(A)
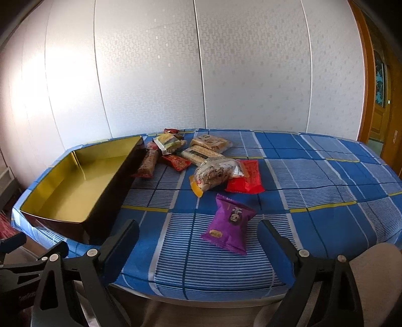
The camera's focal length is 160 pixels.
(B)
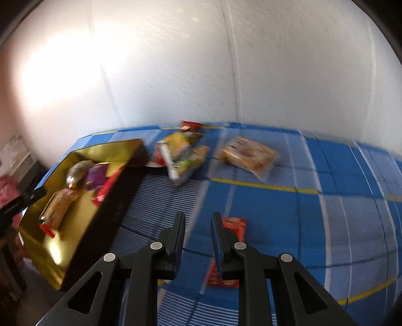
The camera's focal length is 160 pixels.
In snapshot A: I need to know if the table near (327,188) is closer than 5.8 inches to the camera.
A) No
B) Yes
A
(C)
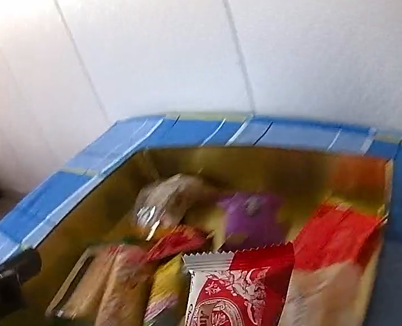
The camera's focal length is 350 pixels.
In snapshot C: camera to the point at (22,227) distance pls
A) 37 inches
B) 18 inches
B
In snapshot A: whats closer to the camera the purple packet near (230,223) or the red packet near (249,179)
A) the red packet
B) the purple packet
B
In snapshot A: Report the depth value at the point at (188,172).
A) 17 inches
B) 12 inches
B
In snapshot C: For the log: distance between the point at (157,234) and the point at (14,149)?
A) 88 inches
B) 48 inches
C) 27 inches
B
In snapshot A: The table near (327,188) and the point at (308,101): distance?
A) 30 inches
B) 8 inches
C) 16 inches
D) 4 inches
C
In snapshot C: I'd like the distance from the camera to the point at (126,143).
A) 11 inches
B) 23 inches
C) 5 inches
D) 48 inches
B
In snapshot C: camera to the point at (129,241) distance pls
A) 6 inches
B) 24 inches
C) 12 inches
C
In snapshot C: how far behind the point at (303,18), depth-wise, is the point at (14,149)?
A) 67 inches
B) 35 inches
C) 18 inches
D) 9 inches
B
